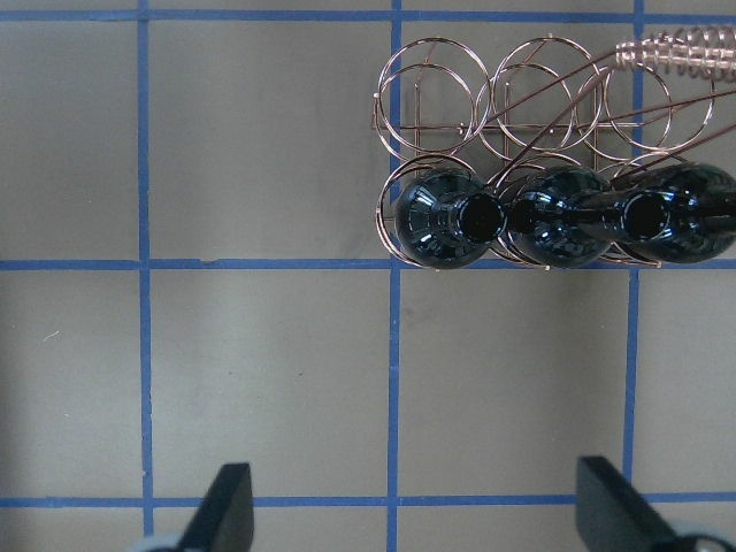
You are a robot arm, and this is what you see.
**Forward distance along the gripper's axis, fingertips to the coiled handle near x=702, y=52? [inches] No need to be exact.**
2 inches

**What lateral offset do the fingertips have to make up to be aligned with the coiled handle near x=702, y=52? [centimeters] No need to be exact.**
Right 11 centimeters

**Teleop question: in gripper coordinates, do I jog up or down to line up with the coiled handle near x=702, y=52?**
Up

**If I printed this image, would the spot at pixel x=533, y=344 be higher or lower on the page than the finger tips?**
Higher

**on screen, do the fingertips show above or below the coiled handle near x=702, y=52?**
Below

